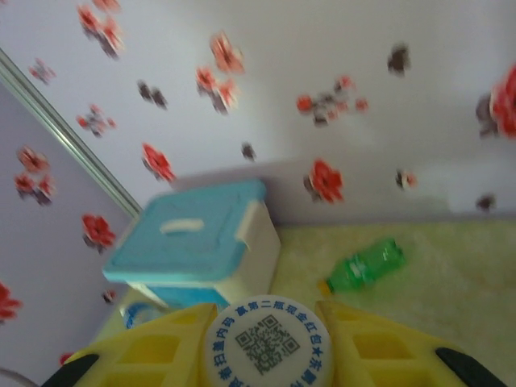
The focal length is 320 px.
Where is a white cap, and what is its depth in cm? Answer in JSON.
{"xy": [266, 342], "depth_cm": 7.1}
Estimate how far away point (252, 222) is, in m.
0.573
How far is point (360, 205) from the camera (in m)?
0.675
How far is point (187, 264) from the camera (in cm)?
54.7
